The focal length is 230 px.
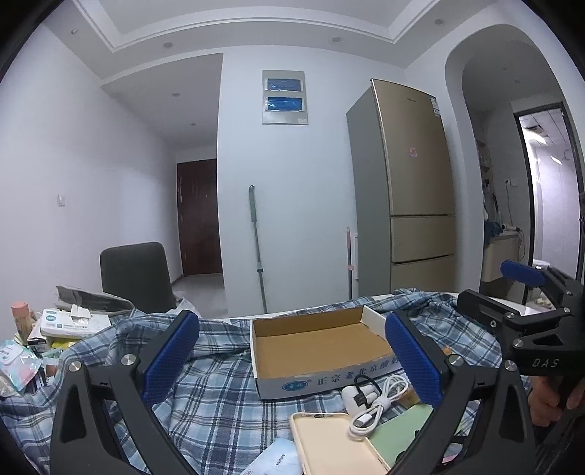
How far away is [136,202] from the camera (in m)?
2.257

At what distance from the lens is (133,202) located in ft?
7.225

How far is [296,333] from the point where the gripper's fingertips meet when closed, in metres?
0.327

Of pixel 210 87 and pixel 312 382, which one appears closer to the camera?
pixel 312 382

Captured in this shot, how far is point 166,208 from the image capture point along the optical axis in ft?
10.910

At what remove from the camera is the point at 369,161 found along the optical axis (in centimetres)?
124.5

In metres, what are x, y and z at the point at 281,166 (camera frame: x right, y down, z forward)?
(-0.074, -0.540, 1.451)

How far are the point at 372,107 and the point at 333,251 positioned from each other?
39.21 inches

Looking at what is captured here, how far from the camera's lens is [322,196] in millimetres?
1511

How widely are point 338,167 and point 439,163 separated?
2.338 ft

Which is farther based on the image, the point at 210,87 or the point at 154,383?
the point at 210,87

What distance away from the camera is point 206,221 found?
3.896 meters

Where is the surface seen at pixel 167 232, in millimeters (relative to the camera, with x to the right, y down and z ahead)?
(-2078, -236, 3324)

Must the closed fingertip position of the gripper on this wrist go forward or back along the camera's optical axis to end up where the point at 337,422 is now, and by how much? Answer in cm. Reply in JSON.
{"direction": "forward", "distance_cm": 6.0}

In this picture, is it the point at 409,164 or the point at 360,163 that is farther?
the point at 360,163

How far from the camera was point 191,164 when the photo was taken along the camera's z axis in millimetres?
3752

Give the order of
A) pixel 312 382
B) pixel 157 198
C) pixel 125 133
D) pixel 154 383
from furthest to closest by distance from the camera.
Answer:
pixel 157 198 → pixel 125 133 → pixel 312 382 → pixel 154 383

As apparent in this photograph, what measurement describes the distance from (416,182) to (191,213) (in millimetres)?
3788

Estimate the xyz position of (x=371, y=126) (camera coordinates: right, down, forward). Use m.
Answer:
(0.466, -0.707, 1.134)

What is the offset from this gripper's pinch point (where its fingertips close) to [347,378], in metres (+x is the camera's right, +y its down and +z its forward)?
(0.073, 0.139, 0.124)

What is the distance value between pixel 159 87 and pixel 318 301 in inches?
100.62

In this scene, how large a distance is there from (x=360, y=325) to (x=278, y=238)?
109.9 centimetres

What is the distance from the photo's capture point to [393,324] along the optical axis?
0.334 feet

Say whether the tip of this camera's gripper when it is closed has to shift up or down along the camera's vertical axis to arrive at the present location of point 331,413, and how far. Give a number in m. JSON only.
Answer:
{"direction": "down", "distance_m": 0.155}

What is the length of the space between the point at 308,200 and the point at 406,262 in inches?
29.83

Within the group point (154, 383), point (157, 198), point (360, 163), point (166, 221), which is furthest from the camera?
point (166, 221)

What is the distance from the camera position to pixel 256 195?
1446mm
